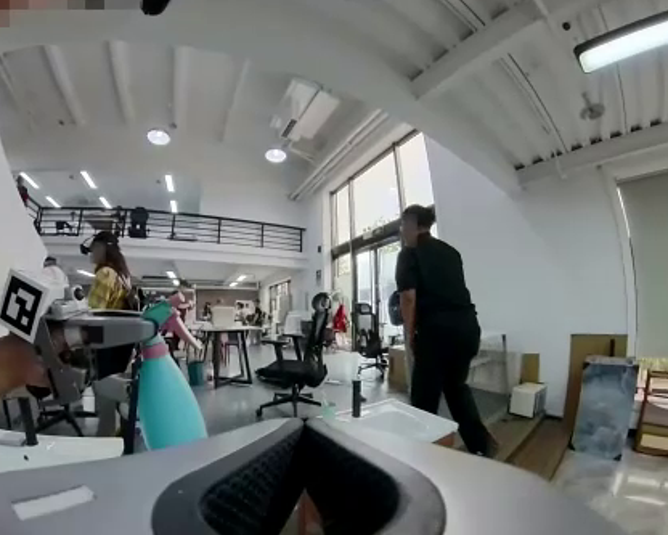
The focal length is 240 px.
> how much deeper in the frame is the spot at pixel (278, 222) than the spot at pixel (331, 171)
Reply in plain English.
My estimate is 3.3 feet.
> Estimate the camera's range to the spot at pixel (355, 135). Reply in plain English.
16.7 feet.
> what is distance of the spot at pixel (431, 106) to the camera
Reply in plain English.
5.3 feet from the camera.
